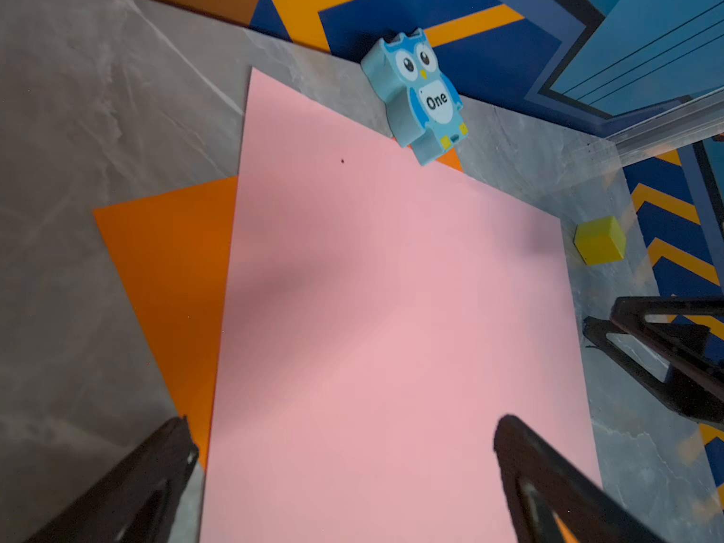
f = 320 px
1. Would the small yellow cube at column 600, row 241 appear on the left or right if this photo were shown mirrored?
left
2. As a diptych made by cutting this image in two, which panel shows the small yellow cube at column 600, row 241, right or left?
right
